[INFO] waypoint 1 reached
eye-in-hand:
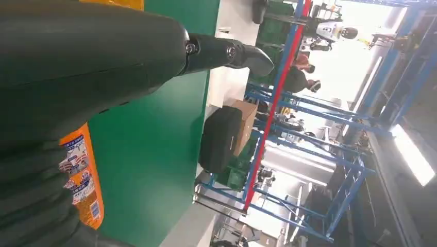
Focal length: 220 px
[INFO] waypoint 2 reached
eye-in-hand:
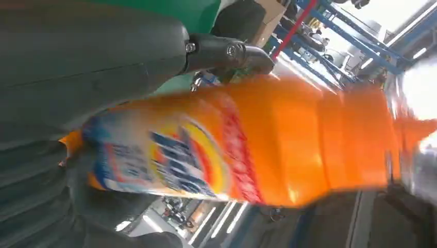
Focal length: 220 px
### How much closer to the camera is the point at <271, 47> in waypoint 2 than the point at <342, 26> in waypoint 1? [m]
0.82

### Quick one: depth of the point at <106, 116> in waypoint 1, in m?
0.38

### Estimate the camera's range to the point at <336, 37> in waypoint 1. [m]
3.21

